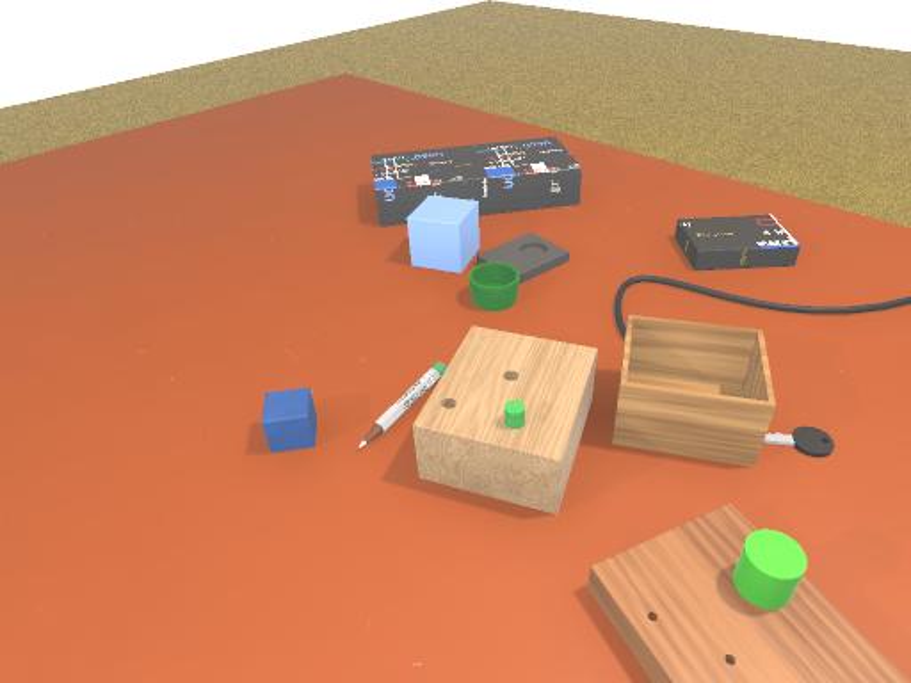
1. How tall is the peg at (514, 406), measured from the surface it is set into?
12mm.
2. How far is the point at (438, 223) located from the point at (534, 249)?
103mm.
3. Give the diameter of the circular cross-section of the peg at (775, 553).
27mm.
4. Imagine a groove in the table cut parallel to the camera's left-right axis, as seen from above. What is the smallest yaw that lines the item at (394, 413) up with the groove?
56°.
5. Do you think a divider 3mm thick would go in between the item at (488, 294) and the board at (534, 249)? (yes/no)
Yes.
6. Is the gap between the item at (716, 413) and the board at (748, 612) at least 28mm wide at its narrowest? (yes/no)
Yes.
